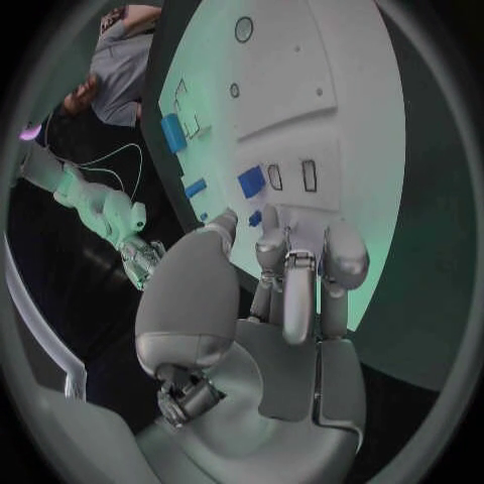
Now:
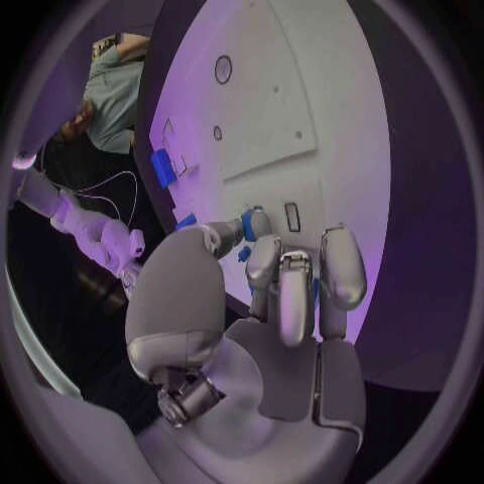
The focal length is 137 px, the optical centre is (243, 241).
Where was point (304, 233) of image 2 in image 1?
[320, 193]
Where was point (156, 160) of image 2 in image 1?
[166, 125]
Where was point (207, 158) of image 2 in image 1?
[221, 118]
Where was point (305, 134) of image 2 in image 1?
[325, 91]
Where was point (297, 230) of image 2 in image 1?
[314, 190]
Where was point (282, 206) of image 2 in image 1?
[299, 164]
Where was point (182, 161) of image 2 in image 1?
[194, 122]
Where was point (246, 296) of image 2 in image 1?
[253, 268]
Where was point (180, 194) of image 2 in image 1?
[190, 158]
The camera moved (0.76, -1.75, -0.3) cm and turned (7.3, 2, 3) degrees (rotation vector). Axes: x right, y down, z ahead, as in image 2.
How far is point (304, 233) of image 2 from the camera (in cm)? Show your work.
Match in image 1: (320, 193)
Lens distortion: too large to triangulate
Estimated depth ≈ 11.7 cm
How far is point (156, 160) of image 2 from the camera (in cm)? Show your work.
Match in image 1: (166, 125)
Lens distortion: too large to triangulate
Estimated depth ≈ 20.8 cm
